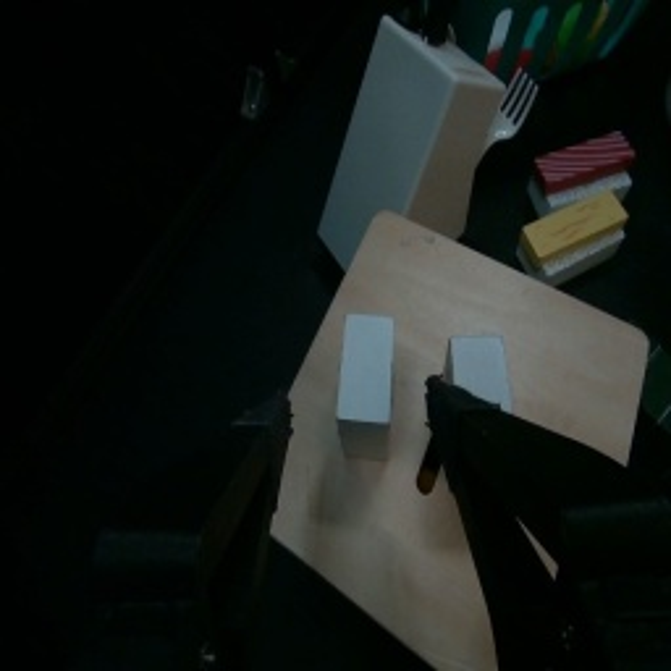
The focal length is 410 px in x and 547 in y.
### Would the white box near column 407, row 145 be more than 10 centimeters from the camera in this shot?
Yep

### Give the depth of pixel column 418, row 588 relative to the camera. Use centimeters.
From the lens, pixel column 418, row 588 is about 15.9 centimeters away.

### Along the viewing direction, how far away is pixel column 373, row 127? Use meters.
Measured from the camera, pixel column 373, row 127 is 0.273 meters away.

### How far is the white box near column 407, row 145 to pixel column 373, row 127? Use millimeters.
The 3D distance between the white box near column 407, row 145 and pixel column 373, row 127 comes to 31 millimeters.

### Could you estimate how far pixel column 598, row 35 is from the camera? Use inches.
Relative to the camera, pixel column 598, row 35 sits at a depth of 14.0 inches.

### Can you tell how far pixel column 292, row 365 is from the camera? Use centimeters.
The range from the camera to pixel column 292, row 365 is 30.9 centimeters.

